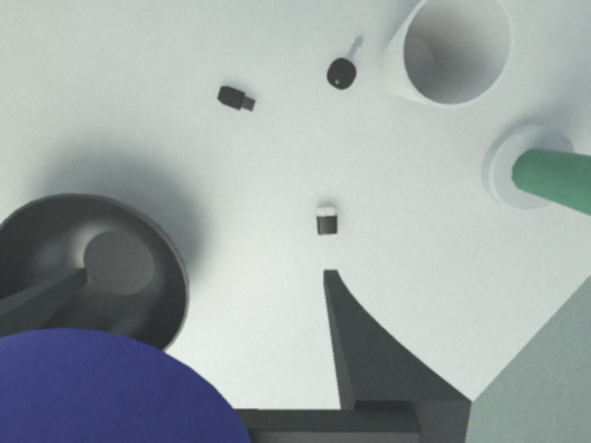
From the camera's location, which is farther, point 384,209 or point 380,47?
point 384,209

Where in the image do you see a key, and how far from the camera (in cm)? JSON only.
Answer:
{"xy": [344, 68], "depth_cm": 36.3}

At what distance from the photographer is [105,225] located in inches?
15.85

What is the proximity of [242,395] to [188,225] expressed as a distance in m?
0.237

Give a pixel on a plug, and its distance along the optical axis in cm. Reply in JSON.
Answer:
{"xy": [234, 98], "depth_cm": 36.5}

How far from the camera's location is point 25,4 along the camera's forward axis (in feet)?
1.131

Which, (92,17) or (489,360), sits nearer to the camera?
(92,17)

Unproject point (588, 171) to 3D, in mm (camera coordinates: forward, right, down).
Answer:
(284, 226, -39)

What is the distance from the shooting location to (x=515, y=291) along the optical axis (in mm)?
442

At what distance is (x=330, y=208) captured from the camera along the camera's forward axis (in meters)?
0.398

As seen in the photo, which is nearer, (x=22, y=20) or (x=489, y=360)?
(x=22, y=20)

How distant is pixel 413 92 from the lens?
0.267m

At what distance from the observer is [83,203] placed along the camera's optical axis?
0.367 metres

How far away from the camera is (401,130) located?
15.16 inches

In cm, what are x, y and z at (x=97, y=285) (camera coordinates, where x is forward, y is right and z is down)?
(42.5, -22.8, 7.4)

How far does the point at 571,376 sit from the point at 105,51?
1729 millimetres

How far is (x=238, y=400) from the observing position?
18.95 inches

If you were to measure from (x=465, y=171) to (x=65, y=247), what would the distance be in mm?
444

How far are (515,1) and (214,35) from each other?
0.290 meters

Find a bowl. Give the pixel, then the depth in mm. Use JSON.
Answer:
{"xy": [113, 258], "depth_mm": 416}
